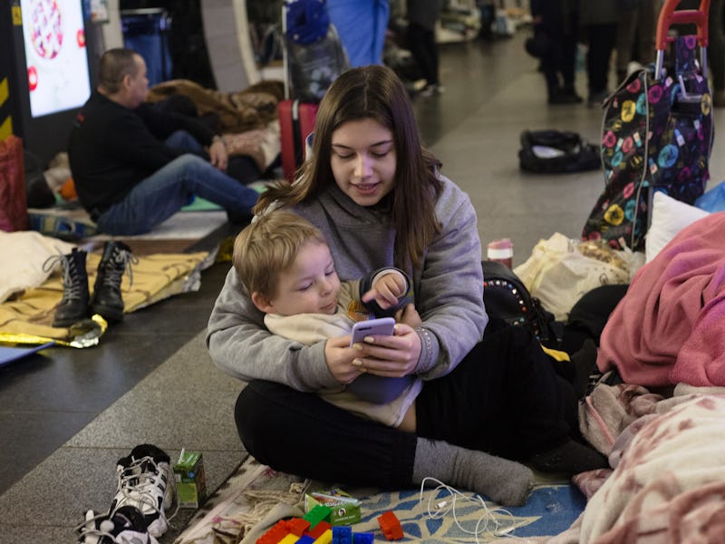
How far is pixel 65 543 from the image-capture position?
7.43ft

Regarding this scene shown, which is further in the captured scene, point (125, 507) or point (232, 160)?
point (232, 160)

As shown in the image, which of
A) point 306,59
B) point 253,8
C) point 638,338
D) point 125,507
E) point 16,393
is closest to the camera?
point 125,507

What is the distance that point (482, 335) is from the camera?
2416 millimetres

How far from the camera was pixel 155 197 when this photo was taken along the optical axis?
518 centimetres

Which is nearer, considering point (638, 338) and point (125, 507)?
point (125, 507)

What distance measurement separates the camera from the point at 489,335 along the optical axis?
2391 mm

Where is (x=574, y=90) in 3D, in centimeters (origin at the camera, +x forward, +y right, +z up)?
(991, 211, 181)

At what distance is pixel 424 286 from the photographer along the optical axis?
96.7 inches

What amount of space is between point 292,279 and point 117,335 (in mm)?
1721

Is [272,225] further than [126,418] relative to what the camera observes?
No

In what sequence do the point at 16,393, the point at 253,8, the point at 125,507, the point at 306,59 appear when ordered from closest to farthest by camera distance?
1. the point at 125,507
2. the point at 16,393
3. the point at 306,59
4. the point at 253,8

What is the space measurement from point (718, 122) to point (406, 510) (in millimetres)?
6023

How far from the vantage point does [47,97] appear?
6758 millimetres

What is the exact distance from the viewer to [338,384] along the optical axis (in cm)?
223

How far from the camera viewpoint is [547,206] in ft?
17.5

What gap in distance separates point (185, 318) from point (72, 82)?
371cm

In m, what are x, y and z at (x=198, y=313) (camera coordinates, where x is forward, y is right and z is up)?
(4.03, -0.67, -0.17)

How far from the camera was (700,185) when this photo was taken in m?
3.84

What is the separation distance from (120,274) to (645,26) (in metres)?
7.00

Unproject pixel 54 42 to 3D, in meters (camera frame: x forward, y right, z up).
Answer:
(6.73, -2.09, 1.56)

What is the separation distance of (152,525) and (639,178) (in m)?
2.40

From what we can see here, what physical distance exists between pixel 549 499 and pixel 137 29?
26.0ft
